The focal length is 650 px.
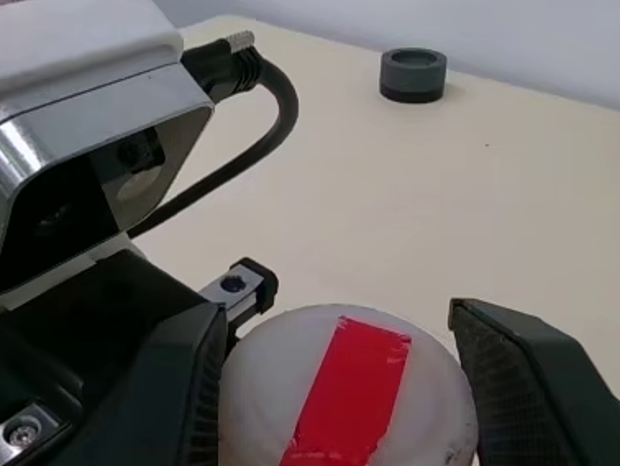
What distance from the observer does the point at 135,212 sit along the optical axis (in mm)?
142

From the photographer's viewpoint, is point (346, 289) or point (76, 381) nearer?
point (76, 381)

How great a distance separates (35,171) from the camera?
0.305 feet

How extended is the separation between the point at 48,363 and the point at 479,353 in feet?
0.286

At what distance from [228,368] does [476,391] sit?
0.035 meters

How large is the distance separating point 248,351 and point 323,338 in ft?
0.037

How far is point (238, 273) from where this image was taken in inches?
7.00

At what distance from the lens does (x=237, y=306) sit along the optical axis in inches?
6.68

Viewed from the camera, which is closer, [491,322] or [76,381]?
[491,322]

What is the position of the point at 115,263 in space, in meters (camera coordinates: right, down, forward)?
(-0.047, 0.007, 0.155)

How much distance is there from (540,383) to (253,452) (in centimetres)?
3.6

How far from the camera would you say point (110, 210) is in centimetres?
13.2

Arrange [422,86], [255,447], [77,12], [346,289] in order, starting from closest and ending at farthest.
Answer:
[255,447], [77,12], [346,289], [422,86]

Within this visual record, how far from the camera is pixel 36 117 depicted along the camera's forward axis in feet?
0.317

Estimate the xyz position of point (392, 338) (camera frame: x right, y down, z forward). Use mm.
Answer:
(12, 16, 96)

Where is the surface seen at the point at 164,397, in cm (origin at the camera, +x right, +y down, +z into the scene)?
(-1.6, 1.8, 6.9)

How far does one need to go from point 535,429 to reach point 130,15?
0.092m

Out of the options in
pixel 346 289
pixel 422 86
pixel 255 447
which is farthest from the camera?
pixel 422 86

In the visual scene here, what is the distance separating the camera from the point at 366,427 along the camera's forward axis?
84 mm

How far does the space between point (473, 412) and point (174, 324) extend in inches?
1.67

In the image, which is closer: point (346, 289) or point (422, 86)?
point (346, 289)

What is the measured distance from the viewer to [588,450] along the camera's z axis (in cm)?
6.4

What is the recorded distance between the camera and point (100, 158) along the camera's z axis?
108 mm
